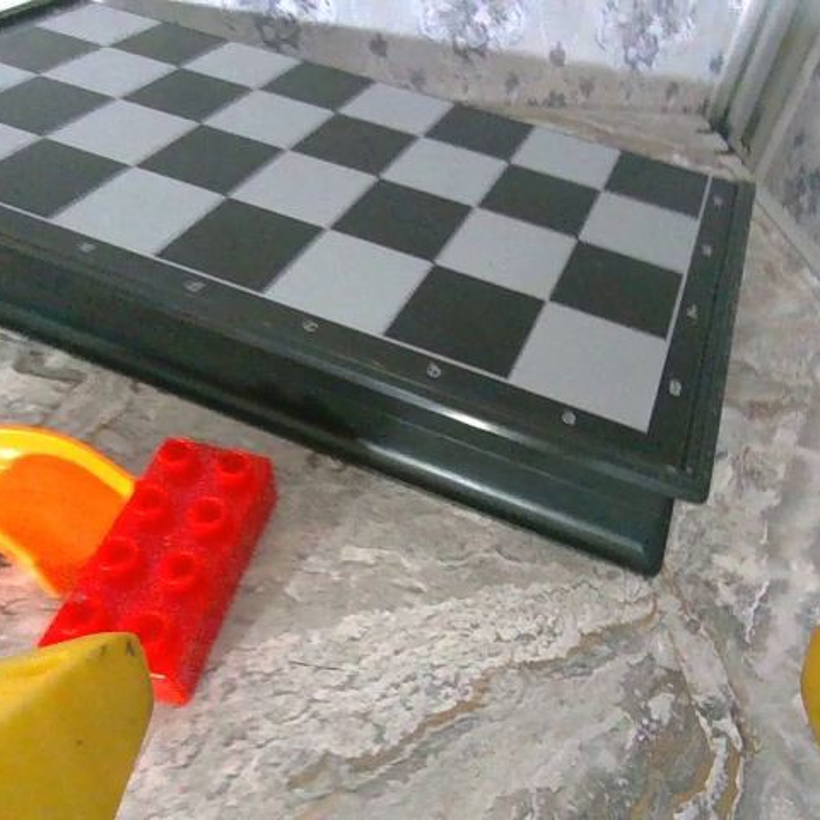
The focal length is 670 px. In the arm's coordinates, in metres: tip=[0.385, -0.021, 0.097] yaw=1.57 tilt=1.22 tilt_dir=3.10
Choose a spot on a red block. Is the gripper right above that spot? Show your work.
Red block: at (158, 581)
Going straight down, the gripper lands at: (441, 813)
Gap right in the image ≈ -0.070 m
Gap up in the image ≈ 0.042 m
Image right, in the arm's axes = (cos(yaw), sin(yaw)) = (cos(1.57), sin(1.57)) = (0.001, 1.000)
Image up, in the arm's axes = (-sin(yaw), cos(yaw)) = (-1.000, 0.001)
Move = gap right * image right + gap up * image up = -0.070 * (0.001, 1.000) + 0.042 * (-1.000, 0.001) = (-0.042, -0.070) m
Target = tip + move = (0.385, -0.021) + (-0.042, -0.070) = (0.343, -0.091) m
Length of the move = sqrt((-0.042)^2 + (-0.070)^2) = 0.082 m
Lined up (within 0.02 m)? 0.082 >= 0.02, so no
